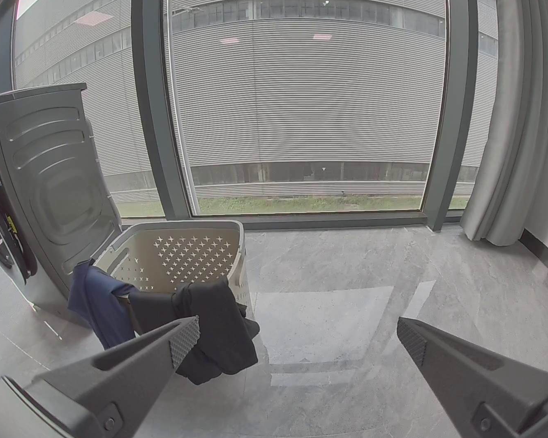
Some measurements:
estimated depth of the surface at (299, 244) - 105.6 cm
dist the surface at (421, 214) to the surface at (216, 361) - 128.8 cm
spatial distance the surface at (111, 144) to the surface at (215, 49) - 79.1 cm
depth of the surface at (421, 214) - 112.2 cm
